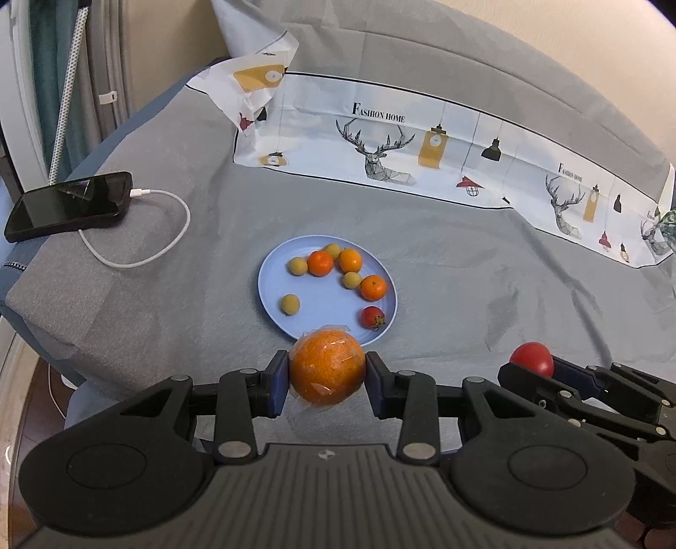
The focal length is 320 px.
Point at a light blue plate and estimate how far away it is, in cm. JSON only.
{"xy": [271, 283], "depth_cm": 42.9}
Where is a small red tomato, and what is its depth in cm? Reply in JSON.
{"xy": [373, 318], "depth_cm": 41.1}
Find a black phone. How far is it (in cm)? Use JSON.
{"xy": [70, 205], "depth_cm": 23.5}
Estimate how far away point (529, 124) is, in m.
0.62
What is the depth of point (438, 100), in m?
0.62
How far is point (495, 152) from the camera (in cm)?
68.6
